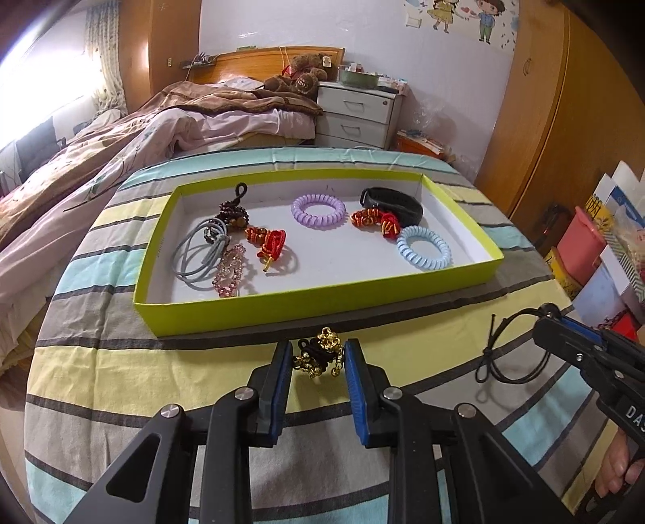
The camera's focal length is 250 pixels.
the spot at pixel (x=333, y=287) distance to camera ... 5.3 in
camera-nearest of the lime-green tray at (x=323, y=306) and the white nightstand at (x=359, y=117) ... the lime-green tray
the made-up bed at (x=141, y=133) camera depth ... 17.8 in
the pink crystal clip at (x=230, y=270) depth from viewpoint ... 6.8 in
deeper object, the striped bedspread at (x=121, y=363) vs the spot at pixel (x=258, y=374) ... the striped bedspread at (x=121, y=363)
